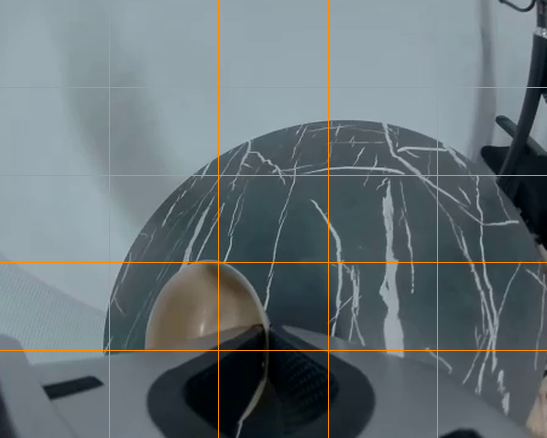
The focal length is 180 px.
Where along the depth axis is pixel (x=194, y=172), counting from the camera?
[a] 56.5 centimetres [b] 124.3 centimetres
a

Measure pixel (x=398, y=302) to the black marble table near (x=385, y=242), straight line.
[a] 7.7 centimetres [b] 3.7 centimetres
a

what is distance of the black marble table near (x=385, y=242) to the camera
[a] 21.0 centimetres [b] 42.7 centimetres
a

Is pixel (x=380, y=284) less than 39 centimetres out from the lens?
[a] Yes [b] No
a

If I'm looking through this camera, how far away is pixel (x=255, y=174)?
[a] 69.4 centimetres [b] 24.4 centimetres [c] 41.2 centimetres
c

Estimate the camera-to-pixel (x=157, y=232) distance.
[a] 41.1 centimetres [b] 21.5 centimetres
a

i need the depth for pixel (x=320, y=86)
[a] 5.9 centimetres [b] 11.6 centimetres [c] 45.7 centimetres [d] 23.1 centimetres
c

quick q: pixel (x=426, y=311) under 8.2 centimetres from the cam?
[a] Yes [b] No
b

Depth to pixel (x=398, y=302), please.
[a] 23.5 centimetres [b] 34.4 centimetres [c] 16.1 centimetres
c

